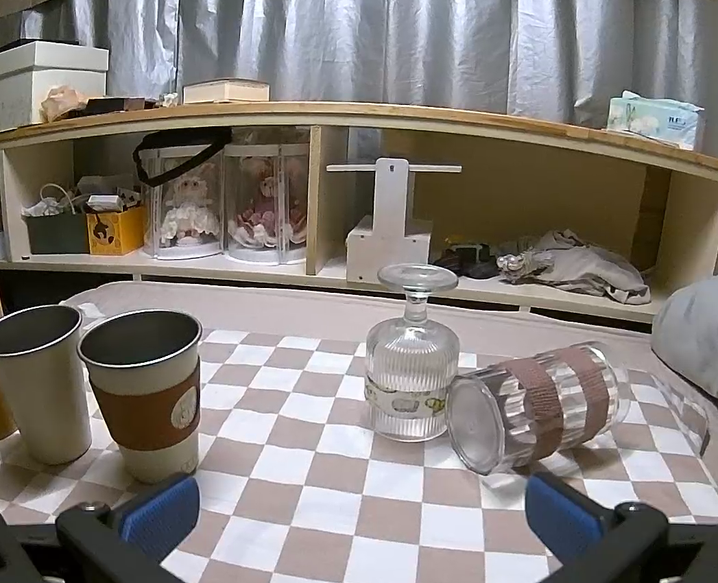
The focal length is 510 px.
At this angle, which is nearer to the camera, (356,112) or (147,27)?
(356,112)

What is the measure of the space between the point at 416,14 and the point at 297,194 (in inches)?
18.91

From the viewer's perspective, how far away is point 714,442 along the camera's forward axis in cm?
50.0

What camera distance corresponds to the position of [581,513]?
93 mm

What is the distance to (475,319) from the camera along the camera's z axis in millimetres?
738

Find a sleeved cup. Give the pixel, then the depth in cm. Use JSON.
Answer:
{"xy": [147, 396], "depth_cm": 28.5}

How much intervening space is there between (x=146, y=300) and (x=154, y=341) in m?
0.464

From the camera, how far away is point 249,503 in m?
0.309

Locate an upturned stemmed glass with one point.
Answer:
[412, 375]

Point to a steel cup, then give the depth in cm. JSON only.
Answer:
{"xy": [40, 385], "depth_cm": 29.5}

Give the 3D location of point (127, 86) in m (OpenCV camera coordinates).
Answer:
(-0.555, -0.510, 1.083)

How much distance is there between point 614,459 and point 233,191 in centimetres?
81.3

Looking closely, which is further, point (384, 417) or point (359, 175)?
point (359, 175)

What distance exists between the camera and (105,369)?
27.4cm

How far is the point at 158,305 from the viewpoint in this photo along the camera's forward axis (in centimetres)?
73.6

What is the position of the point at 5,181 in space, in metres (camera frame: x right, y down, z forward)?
(-0.750, -0.258, 0.886)

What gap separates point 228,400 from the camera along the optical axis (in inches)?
16.72

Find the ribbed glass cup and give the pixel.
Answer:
(537,416)

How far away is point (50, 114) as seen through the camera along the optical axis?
33.26 inches

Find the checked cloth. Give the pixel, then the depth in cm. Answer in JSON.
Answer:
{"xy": [328, 533], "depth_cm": 28.8}

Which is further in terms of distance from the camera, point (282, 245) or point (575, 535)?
point (282, 245)

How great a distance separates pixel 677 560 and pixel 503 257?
0.814 metres
